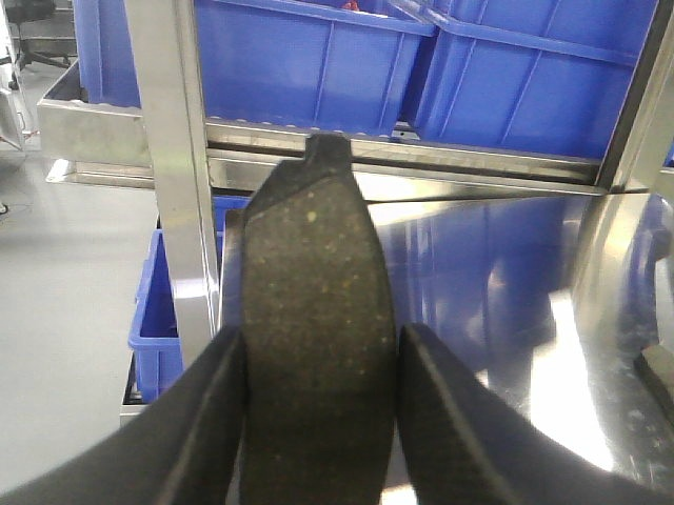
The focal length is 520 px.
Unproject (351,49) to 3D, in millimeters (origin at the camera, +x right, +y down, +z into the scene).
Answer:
(35, -248, 720)

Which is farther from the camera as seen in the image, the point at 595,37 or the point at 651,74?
the point at 595,37

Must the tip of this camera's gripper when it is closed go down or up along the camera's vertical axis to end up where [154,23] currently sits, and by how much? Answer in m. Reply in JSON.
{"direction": "up", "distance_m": 0.240}

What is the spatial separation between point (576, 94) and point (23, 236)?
2.009 metres

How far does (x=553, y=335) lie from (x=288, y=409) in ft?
1.453

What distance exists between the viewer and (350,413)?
0.110m

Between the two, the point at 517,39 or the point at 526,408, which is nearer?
the point at 526,408

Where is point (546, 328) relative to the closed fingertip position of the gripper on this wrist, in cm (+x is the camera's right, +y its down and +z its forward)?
(20.8, 6.5, 37.5)

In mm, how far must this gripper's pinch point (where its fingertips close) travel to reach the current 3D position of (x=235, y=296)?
362

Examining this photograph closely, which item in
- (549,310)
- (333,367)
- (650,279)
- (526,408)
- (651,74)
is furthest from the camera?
(651,74)

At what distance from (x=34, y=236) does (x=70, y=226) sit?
0.130 meters

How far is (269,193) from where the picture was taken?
0.376 feet

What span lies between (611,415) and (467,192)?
1.202 feet

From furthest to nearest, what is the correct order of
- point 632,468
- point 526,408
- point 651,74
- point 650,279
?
1. point 651,74
2. point 650,279
3. point 526,408
4. point 632,468

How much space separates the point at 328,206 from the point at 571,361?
42.8cm

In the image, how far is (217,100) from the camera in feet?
2.413

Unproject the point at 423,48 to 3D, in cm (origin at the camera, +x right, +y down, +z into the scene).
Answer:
(14.1, -26.0, 75.1)

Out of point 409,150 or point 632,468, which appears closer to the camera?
point 632,468

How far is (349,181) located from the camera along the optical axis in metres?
0.113

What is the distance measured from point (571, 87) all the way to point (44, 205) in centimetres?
213.8

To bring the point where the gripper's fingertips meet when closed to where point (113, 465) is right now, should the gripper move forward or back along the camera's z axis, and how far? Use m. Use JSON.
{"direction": "back", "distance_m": 0.055}

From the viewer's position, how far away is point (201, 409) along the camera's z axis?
0.081 m

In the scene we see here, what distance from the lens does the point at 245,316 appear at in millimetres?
109

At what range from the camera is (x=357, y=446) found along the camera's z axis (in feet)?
0.365

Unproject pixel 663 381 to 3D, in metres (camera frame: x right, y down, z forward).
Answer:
(0.277, 0.125, 0.428)

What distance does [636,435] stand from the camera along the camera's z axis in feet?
1.301

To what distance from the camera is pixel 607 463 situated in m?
0.375
